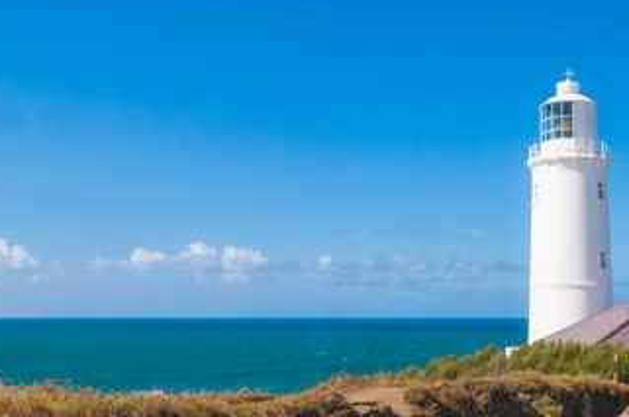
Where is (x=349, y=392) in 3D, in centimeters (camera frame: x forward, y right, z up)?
(2634, 106, -553)

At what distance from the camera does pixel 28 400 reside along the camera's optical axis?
570 inches

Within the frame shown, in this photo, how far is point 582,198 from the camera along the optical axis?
39.5 meters

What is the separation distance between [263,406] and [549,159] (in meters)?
24.4

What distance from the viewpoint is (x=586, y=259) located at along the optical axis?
39.3 meters

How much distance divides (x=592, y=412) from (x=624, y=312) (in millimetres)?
10202

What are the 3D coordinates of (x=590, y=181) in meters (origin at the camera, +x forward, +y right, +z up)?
(39.69, 12.55, 1.26)

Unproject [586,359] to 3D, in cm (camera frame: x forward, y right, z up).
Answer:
(3345, 1056, -583)

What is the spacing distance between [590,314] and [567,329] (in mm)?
1573

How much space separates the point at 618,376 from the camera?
32.2 m

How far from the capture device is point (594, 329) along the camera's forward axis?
37117 mm

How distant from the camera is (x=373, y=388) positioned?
26765 mm

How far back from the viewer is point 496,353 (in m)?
37.9

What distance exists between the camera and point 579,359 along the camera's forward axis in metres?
33.8

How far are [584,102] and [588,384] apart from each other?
15.6 m

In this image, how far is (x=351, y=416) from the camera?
22200mm
